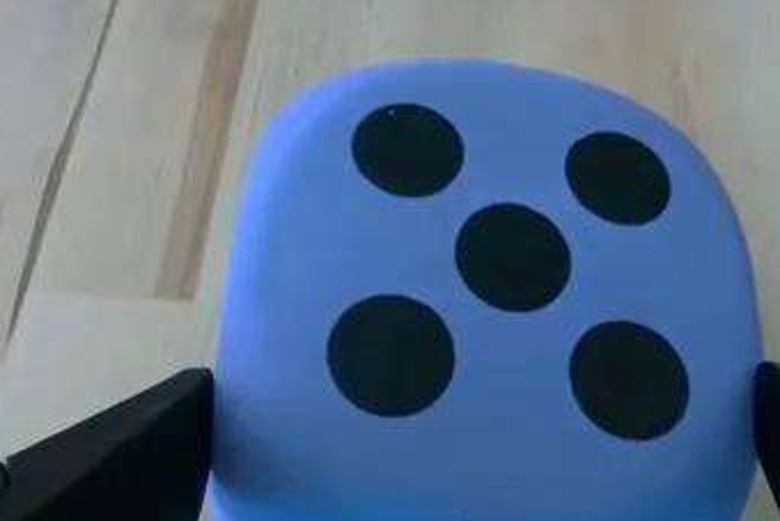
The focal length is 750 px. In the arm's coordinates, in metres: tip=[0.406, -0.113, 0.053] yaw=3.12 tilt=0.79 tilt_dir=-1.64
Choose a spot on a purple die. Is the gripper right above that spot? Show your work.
Purple die: at (485, 327)
Where the gripper would land: (490, 395)
Offset right in the picture: about -0.001 m
Offset up in the picture: about 0.007 m
Picture right, in the arm's axes = (cos(yaw), sin(yaw)) = (cos(3.12), sin(3.12)) = (-1.000, 0.022)
Picture up, in the arm's axes = (-sin(yaw), cos(yaw)) = (-0.022, -1.000)
Move = offset right * picture right + offset up * picture up = -0.001 * (-1.000, 0.022) + 0.007 * (-0.022, -1.000) = (0.001, -0.007) m
Goal = tip + move = (0.406, -0.113) + (0.001, -0.007) = (0.407, -0.120) m
Distance to move = sqrt(0.001^2 + (-0.007)^2) = 0.007 m
Lined up (within 0.02 m)? 0.007 < 0.02, so yes
